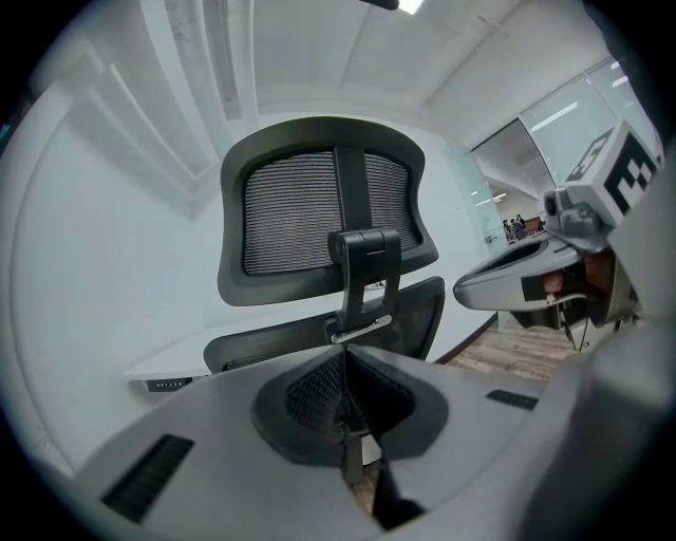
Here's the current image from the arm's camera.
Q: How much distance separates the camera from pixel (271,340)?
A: About 201 mm from the camera.
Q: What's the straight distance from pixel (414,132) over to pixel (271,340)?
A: Roughly 2298 mm.
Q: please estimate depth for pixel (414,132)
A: Pixel (414,132) sits about 1415 mm away.
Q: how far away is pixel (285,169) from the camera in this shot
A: The camera is 149 mm from pixel (285,169).
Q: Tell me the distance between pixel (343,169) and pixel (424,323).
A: Around 356 mm, point to point.
